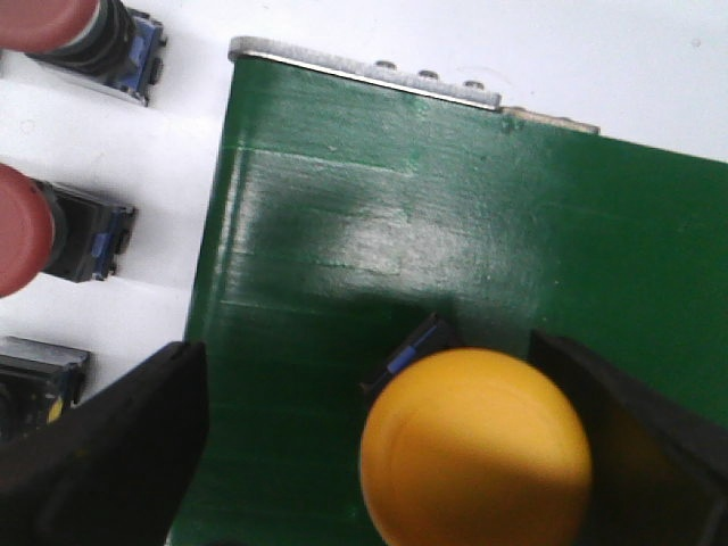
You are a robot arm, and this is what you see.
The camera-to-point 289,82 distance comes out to six inches.
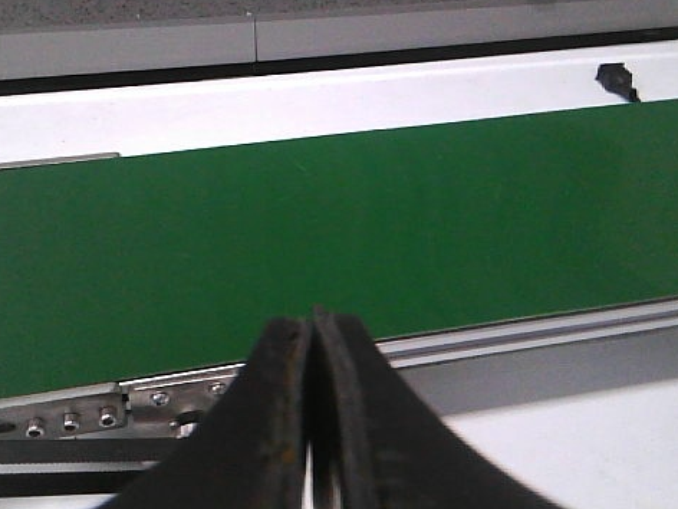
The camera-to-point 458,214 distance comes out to fifteen inches.
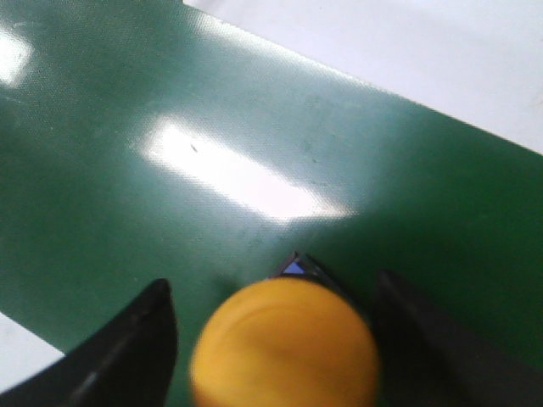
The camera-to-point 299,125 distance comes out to six inches.
